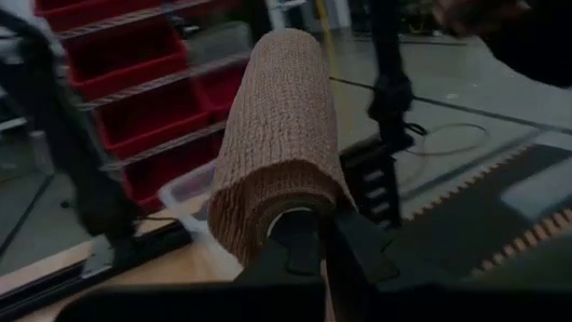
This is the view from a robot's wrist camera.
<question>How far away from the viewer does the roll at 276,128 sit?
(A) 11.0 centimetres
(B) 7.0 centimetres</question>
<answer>A</answer>
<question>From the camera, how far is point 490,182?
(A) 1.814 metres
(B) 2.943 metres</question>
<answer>A</answer>
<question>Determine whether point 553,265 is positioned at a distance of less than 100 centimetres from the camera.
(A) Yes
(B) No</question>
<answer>A</answer>
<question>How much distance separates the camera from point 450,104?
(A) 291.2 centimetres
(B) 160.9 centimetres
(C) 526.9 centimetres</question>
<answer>A</answer>
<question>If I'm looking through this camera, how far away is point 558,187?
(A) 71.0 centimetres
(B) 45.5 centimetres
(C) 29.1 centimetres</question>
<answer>A</answer>
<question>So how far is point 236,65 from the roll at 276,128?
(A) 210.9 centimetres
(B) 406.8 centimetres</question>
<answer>A</answer>
